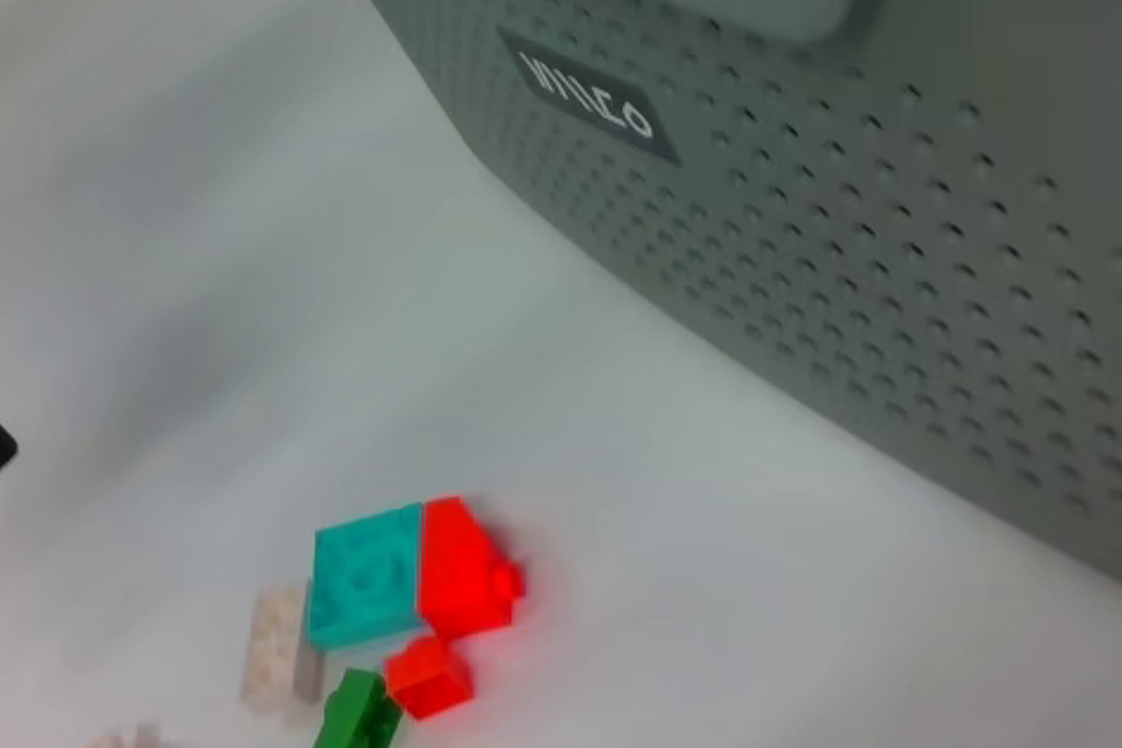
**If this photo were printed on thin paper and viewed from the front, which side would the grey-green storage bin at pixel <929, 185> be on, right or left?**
Right

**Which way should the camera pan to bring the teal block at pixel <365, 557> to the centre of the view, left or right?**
Left

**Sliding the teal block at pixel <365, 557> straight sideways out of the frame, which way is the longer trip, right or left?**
Right

